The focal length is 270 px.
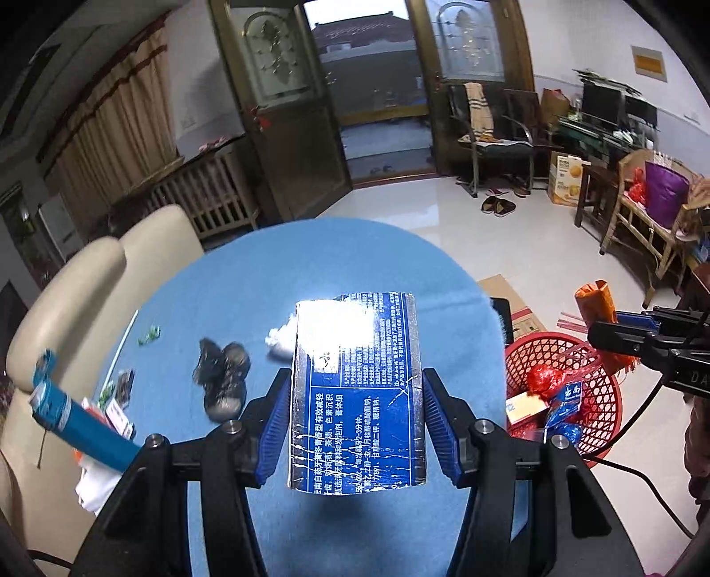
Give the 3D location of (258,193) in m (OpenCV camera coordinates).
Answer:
(-0.789, -0.923, 2.035)

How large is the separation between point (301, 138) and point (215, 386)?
2.067 meters

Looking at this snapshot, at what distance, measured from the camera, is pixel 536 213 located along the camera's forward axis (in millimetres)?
1649

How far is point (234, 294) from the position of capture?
0.551 metres

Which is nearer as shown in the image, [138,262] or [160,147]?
[138,262]

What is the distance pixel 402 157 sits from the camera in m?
2.653

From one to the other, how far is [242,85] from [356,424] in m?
2.010

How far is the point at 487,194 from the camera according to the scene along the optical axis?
1.961m

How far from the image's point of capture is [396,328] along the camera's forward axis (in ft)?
0.390

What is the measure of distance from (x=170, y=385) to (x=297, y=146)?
1975 millimetres

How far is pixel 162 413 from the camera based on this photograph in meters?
0.354

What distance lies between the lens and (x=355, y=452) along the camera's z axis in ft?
0.305

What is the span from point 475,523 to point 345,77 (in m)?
2.895

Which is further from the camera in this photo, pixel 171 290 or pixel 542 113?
pixel 542 113

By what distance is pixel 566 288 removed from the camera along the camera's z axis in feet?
3.625

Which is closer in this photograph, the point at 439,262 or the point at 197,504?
the point at 197,504

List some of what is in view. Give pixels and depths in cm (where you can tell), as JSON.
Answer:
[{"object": "blue bottle", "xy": [76, 417]}, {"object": "blue round table", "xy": [249, 284], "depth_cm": 56.5}, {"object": "basket", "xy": [608, 400]}, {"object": "cream sofa", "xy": [76, 284]}, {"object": "blue toothpaste box", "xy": [357, 391], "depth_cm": 10.5}]

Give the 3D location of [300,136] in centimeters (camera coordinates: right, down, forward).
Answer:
(-41.6, -131.5, 180.3)
